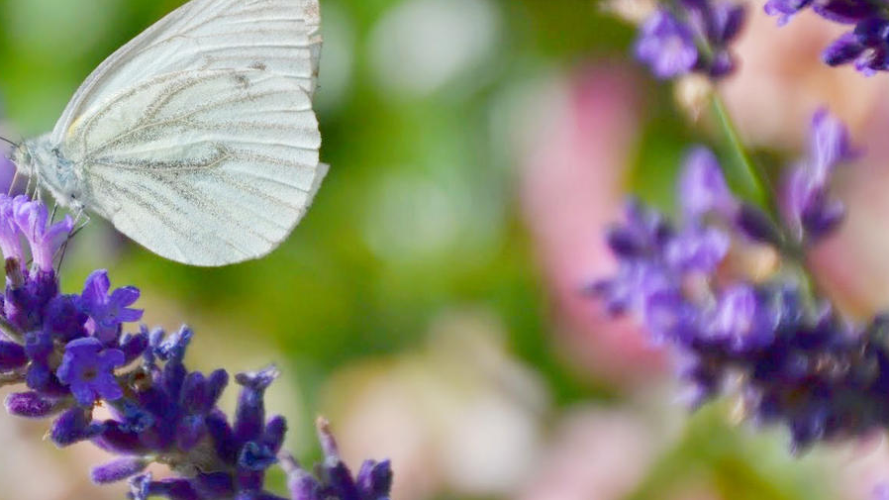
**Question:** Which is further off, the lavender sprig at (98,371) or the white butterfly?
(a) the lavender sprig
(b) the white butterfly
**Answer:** (b) the white butterfly

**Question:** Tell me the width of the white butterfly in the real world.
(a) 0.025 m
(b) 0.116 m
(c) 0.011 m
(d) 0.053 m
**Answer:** (a) 0.025 m

